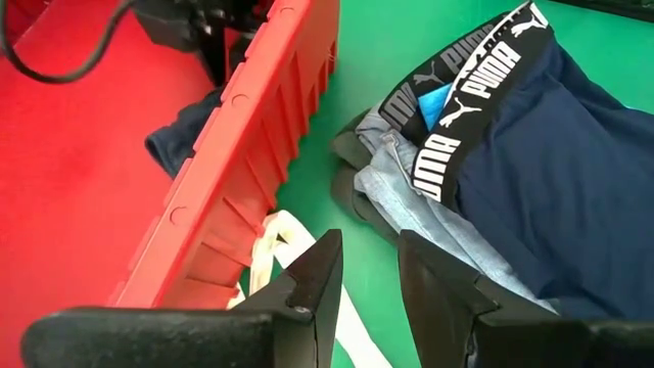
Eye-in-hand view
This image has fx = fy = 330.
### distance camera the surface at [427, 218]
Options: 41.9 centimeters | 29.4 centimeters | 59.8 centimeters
29.4 centimeters

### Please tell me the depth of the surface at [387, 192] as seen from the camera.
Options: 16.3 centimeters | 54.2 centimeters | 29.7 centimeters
29.7 centimeters

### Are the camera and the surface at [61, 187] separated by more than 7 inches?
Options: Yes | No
Yes

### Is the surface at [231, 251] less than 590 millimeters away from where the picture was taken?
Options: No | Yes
Yes

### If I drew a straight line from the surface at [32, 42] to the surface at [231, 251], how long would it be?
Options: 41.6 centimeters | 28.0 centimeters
41.6 centimeters

